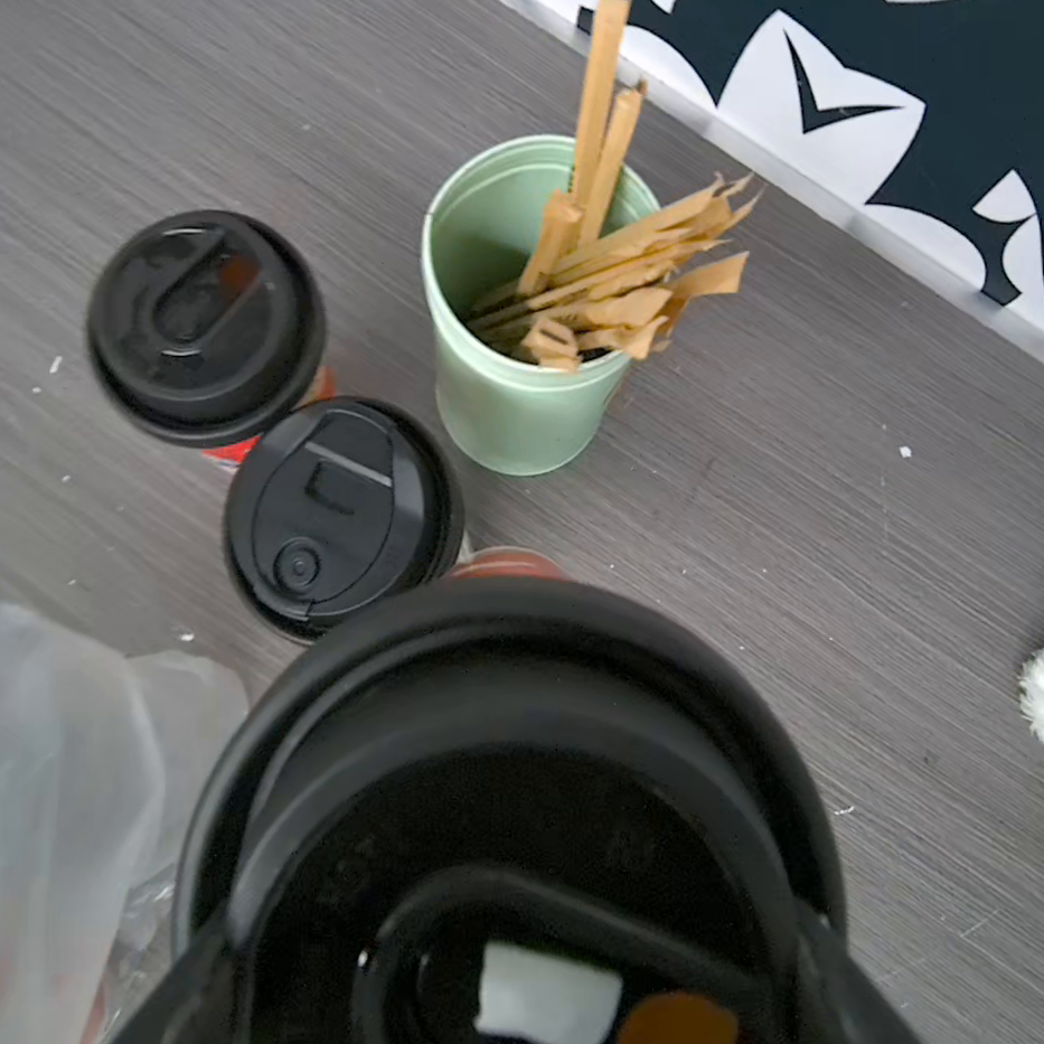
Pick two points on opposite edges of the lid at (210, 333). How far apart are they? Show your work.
Physical span ≈ 8.4 cm
Edge pixels: (137, 236), (274, 419)
Span in pixels = sqrt((274 - 137)^2 + (419 - 236)^2) = 229 px
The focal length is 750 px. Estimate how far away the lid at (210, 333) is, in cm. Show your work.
Distance from the camera = focal length * physical span / span in pixels = 750 * 8.4 / 229 = 27.5 cm
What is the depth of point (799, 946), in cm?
8.2
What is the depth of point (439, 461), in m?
0.29
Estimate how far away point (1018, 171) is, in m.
0.45
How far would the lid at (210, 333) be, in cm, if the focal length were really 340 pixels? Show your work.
Distance from the camera = focal length * physical span / span in pixels = 340 * 8.4 / 229 = 12.5 cm
